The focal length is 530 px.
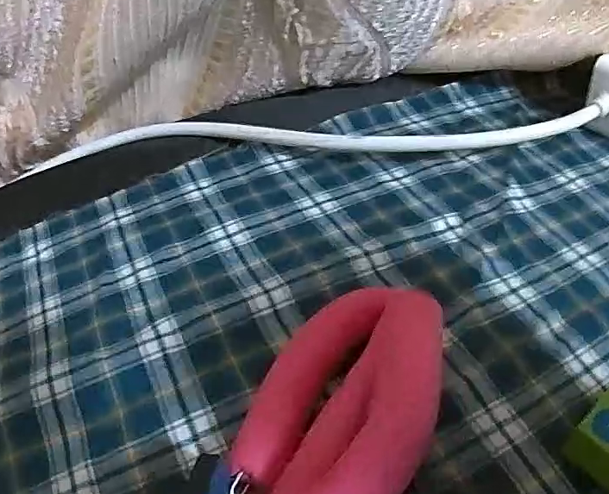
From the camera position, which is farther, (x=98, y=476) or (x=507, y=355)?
(x=507, y=355)

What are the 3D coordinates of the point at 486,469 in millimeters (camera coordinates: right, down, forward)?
(48, 57, 125)

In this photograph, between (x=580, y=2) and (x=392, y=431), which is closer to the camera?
(x=392, y=431)

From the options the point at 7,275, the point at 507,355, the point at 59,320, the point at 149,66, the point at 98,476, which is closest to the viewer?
the point at 98,476

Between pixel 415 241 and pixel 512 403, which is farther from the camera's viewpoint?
pixel 415 241

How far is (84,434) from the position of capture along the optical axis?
0.14 meters

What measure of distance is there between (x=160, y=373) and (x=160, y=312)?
0.088 feet

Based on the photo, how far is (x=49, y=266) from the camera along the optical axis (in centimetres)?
20.0

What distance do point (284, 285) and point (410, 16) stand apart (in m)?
0.15

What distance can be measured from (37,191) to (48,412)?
13.3 centimetres

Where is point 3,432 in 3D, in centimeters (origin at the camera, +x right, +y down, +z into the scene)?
(-9.5, 5.5, 14.0)

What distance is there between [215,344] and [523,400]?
0.314ft

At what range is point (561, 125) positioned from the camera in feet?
0.74

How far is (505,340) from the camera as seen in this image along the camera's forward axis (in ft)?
0.52

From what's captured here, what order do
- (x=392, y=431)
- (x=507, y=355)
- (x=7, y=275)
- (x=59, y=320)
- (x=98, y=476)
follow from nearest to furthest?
1. (x=392, y=431)
2. (x=98, y=476)
3. (x=507, y=355)
4. (x=59, y=320)
5. (x=7, y=275)

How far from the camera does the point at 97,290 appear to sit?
18.6 cm

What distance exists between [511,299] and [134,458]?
13.0cm

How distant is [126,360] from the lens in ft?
0.52

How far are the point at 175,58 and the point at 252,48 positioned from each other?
3.7 cm

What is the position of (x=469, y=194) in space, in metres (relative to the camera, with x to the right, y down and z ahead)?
(0.069, -0.024, 0.217)

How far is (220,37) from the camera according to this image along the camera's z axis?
0.787 feet

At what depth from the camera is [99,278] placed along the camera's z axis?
0.19m

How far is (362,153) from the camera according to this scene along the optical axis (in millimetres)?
245
